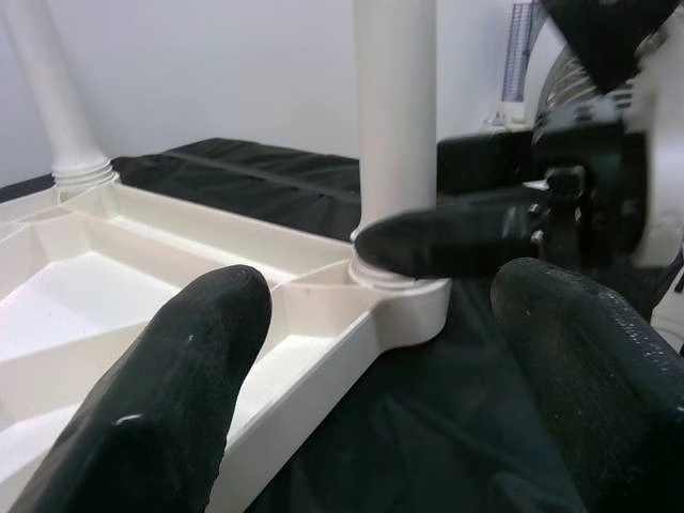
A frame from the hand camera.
(1) Estimate the camera's range to the surface at 37,59. No need to be exact. Tell me briefly.
Solution: About 34 cm.
(2) Where along the depth axis is the surface at 199,477, counting from the camera? No need to be exact. Answer in a sentence.
Solution: It's about 7 cm away.
(3) Does the camera see the surface at 546,148 from a shorter distance than the surface at 273,263? (yes/no)
Solution: Yes
(4) How far from the camera would you say the surface at 658,79 is? No need to be exact. Tell me briefly.
Solution: About 12 cm from the camera.
(5) Camera-to-surface at 616,332 range? No need to be exact. Tell me briefly.
Solution: Roughly 6 cm from the viewpoint.
(6) How far off is the surface at 37,59 from the surface at 199,477? No need to be exact. Answer in a sentence.
Solution: They're about 41 cm apart.
